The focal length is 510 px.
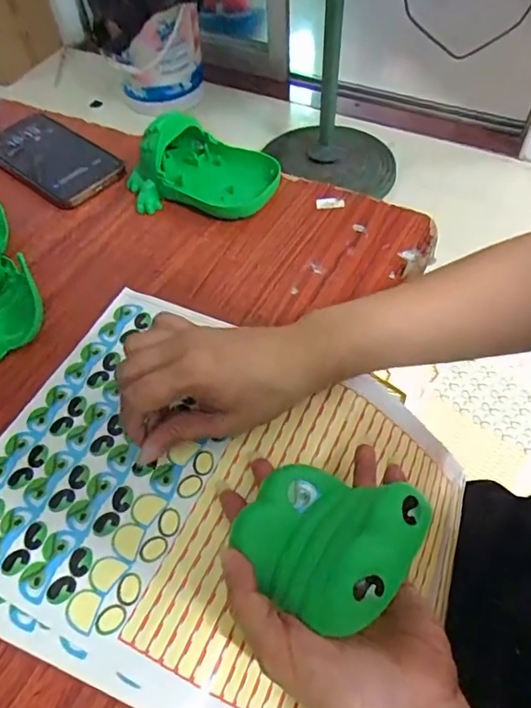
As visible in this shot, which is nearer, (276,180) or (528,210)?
(276,180)

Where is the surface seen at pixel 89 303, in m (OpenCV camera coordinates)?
(-0.140, -0.040, 0.407)

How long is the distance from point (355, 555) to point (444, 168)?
1.433m

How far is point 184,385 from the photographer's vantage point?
0.283m

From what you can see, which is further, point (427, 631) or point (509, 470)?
point (509, 470)

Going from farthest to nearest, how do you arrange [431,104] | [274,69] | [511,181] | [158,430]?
[274,69], [431,104], [511,181], [158,430]

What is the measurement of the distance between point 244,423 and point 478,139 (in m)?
1.488

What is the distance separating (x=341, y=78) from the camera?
1576 mm

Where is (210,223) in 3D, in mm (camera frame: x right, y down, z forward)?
(-49, -116, 454)

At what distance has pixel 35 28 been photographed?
178.6 centimetres

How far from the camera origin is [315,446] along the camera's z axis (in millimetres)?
323

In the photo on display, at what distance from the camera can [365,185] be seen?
1.394 meters

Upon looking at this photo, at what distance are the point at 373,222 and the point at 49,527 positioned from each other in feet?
1.119

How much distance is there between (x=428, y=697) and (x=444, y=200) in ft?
4.820

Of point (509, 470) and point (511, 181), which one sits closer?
point (509, 470)

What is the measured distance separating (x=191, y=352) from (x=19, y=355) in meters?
0.171

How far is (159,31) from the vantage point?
1.441m

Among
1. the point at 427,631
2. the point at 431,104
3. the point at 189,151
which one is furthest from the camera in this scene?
the point at 431,104

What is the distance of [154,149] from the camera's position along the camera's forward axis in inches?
17.93

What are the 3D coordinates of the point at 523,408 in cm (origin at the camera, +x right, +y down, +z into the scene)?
(46.1, 9.8, 91.4)

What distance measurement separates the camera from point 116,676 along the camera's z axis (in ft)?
0.839

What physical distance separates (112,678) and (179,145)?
1.482ft

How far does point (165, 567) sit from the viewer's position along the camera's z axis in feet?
0.937
